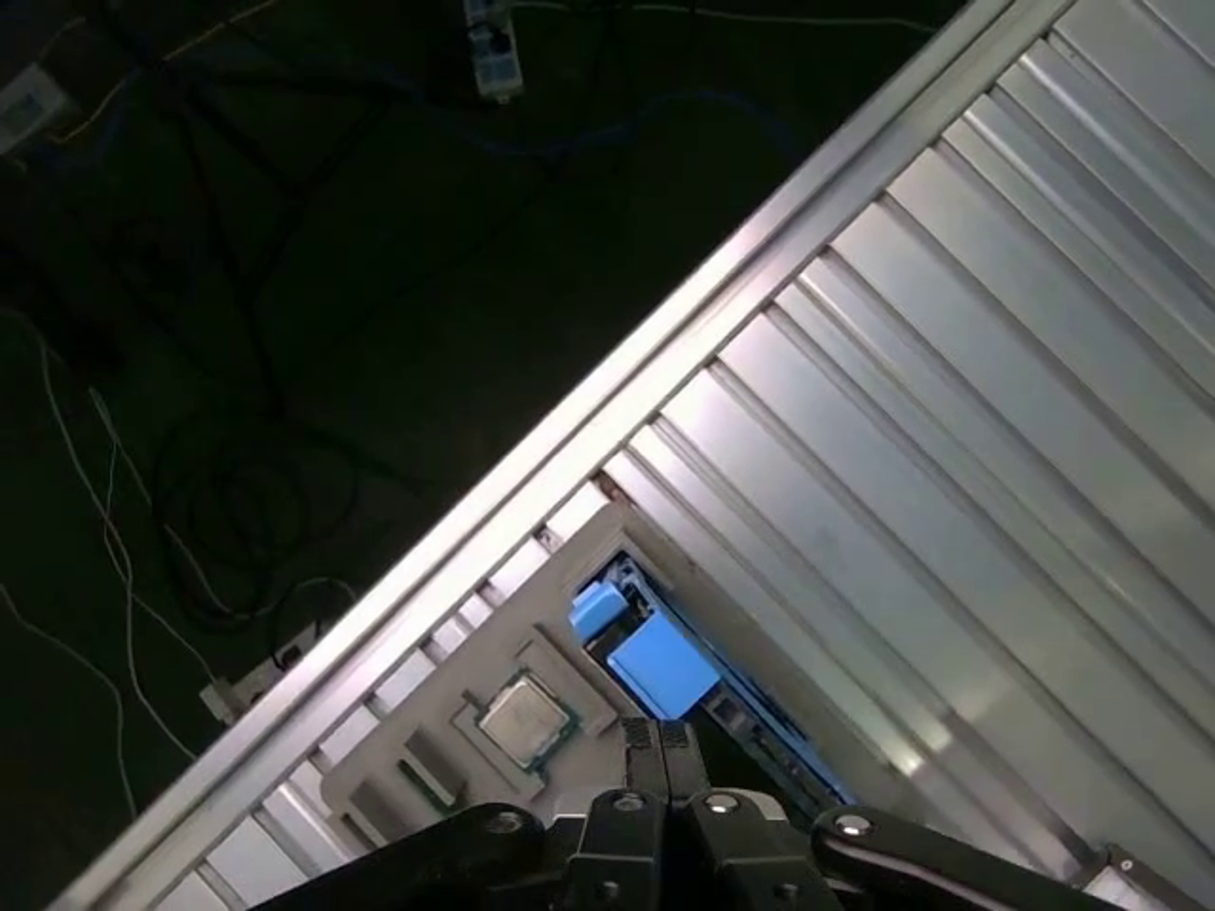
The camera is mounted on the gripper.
the processor chip camera range: 35 cm
the processor chip width, estimated: 4 cm
